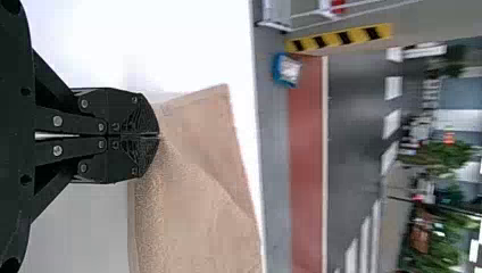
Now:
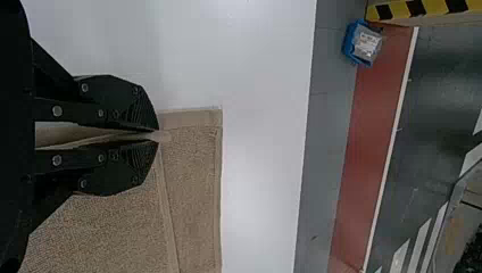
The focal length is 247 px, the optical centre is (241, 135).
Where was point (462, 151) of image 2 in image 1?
[377, 154]
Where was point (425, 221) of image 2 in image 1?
[364, 219]
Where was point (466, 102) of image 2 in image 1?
[373, 114]
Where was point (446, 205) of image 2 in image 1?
[377, 202]
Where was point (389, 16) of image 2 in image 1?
[302, 48]
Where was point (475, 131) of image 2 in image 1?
[383, 137]
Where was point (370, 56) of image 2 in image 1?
[294, 79]
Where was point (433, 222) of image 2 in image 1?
[371, 219]
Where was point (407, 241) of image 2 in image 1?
[353, 241]
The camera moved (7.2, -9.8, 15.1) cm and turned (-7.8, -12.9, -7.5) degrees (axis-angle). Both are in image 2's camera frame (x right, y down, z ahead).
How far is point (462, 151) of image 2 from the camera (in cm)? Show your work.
Match in image 1: (377, 154)
Lens distortion: small
Without the rotation = (377, 154) rotated by (7.8, 12.9, 7.5) degrees = (458, 145)
Shift in y = 145 - 151 = -6 px, too small to triangulate
Estimated depth ~ 471.8 cm
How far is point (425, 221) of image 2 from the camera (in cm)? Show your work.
Match in image 1: (364, 219)
Lens distortion: small
Without the rotation = (364, 219) rotated by (7.8, 12.9, 7.5) degrees = (424, 213)
Shift in y = 213 - 221 = -8 px, too small to triangulate
Estimated depth ~ 440.1 cm
